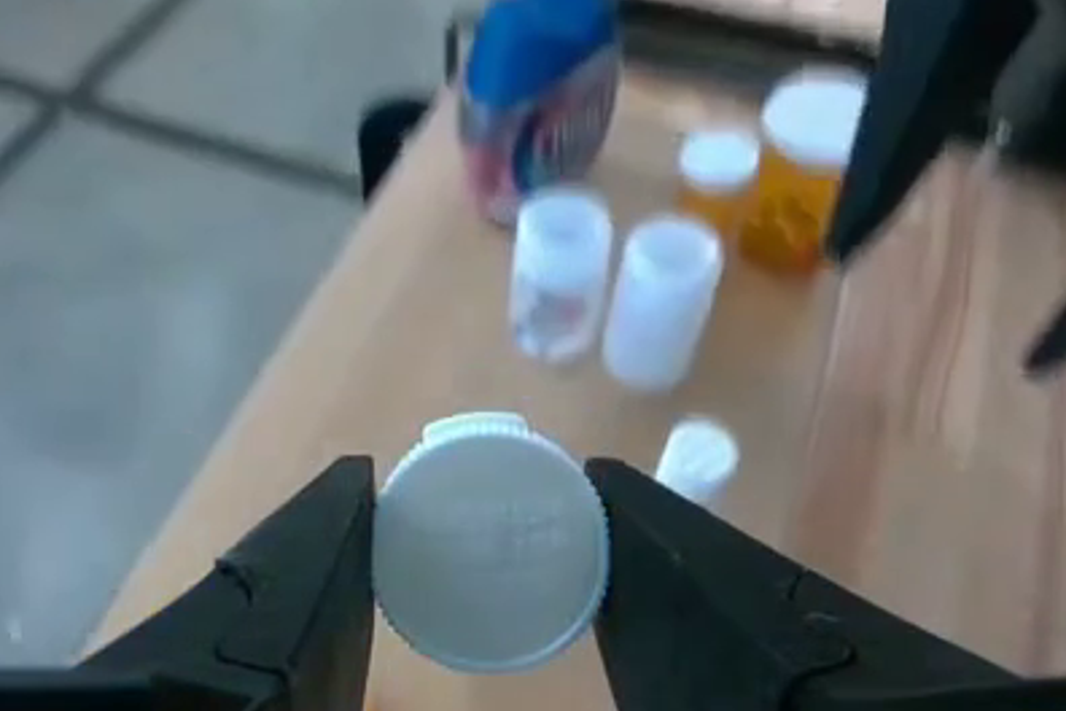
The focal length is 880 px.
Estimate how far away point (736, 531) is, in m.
0.084
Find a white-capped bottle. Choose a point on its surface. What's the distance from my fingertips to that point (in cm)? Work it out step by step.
Where the fingertips would meet: at (495, 502), depth ≈ 11.0 cm
White-capped bottle: at (488, 542), depth ≈ 9.4 cm
Ahead = object depth - fingertip depth = 9.4 - 11.0 = -1.6 cm
Right of the fingertips ≈ -0.2 cm
Down from the fingertips ≈ 0.2 cm
Distance = sqrt(ahead^2 + right^2 + down^2) = sqrt((-1.6)^2 + (-0.2)^2 + 0.2^2) = 1.6 cm
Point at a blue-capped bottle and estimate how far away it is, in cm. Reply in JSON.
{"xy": [531, 98], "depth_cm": 32.6}
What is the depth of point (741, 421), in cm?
31.4
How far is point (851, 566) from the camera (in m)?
0.430
